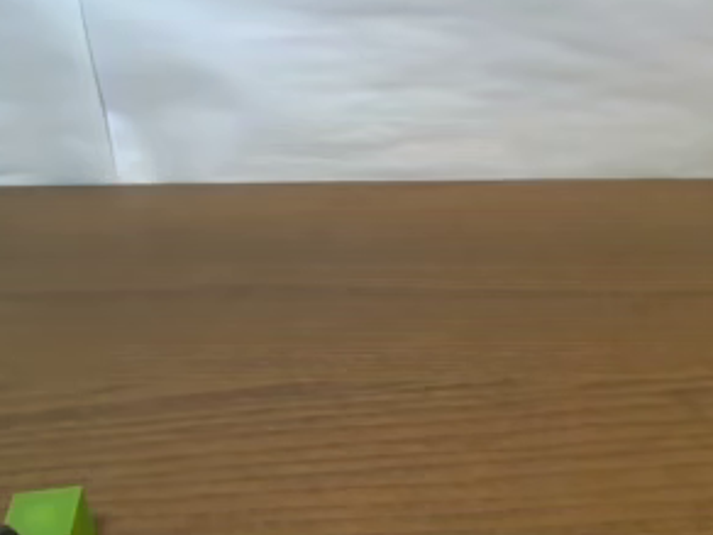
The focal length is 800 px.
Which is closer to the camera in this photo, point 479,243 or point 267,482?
point 267,482

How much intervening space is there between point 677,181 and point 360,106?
25.4 cm

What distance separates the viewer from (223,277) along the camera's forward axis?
0.51 meters

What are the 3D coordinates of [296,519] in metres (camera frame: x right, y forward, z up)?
(-0.025, 0.329, -0.105)

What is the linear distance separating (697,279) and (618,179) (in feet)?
0.52

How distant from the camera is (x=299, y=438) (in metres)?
0.37

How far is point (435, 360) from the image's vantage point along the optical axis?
422mm

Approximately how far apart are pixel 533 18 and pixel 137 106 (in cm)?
29.7

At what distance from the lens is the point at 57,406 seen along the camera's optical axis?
15.98 inches

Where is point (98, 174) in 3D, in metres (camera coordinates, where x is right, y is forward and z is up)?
(-0.201, 0.653, 0.071)

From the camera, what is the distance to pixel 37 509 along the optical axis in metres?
0.31

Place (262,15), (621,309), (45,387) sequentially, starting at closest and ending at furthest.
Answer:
(45,387), (621,309), (262,15)

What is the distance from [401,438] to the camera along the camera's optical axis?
36.9 cm

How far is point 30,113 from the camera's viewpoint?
0.63 metres

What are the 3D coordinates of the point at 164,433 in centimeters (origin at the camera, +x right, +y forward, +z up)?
(-9.0, 38.2, -7.9)

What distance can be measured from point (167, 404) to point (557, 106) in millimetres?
364

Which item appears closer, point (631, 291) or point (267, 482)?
point (267, 482)

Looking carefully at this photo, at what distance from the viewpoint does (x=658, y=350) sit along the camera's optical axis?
420mm

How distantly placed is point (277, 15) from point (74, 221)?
0.674 feet

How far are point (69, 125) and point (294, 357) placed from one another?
314 mm

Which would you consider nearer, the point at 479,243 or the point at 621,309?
the point at 621,309

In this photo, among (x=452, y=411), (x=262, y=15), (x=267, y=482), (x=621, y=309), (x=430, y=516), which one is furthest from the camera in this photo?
(x=262, y=15)

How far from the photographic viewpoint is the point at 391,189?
62.1 centimetres
